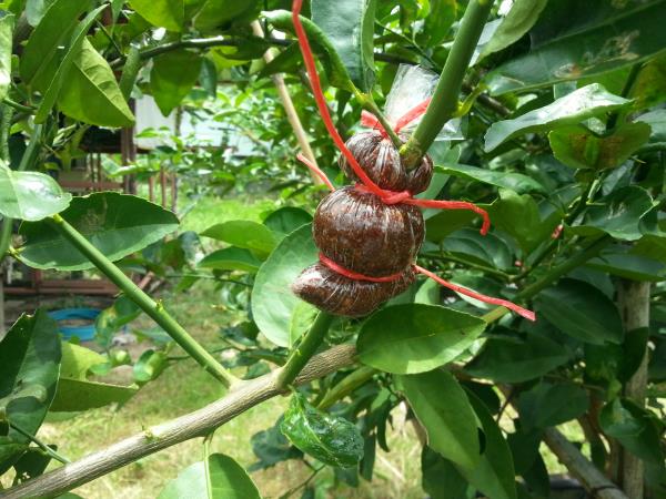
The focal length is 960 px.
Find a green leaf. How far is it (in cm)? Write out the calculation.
Position in the image: (100, 228)
Edge pixels: (21, 250), (172, 213)
Size in pixels = √((172 - 21)² + (250 - 213)²) = 155 px
Actual size ≈ 9.8 cm
Depth = focal length · actual size / size in pixels = 960 · 9.8 / 155 = 60.7 cm
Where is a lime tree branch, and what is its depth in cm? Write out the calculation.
Position in the image: (142, 302)
Edge pixels: (53, 217), (231, 384)
Size in pixels = √((231 - 53)² + (384 - 217)²) = 244 px
Actual size ≈ 14.4 cm
Depth = focal length · actual size / size in pixels = 960 · 14.4 / 244 = 56.7 cm
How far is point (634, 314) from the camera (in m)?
0.758
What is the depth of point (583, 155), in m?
0.555
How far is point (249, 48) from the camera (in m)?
0.749
